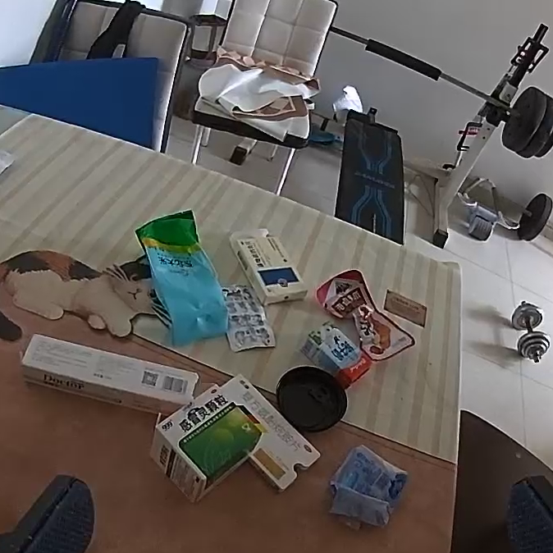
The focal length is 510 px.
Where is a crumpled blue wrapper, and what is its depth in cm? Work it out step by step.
Location: (363, 486)
Edges: (347, 524), (381, 457)
Size in pixels = √((381 - 347)² + (524 - 457)²) = 75 px
Real size ≈ 8.9 cm
Distance from the camera = focal length · real size / size in pixels = 510 · 8.9 / 75 = 60.5 cm
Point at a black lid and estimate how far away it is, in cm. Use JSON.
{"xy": [311, 399], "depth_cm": 63.6}
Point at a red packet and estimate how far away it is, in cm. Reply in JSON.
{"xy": [359, 308], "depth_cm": 74.0}
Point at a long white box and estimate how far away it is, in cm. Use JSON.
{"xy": [104, 377], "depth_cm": 53.5}
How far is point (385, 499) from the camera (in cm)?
57.1
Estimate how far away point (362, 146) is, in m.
2.123
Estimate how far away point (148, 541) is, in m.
0.472
